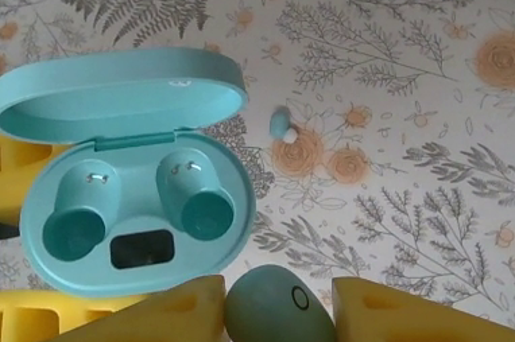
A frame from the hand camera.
Q1. Which should a helper touch first if told to work through the objects from right to left in this photo, the earbud at (279,315) or the well?
A1. the earbud

Q2. If the well were spun around to face directly away from the earbud at (279,315), which side of the picture would it be facing, right or left?
A2. left

Q3. Does reaching the well with the camera take a longer move than reaching the earbud at (279,315)?
A3. yes

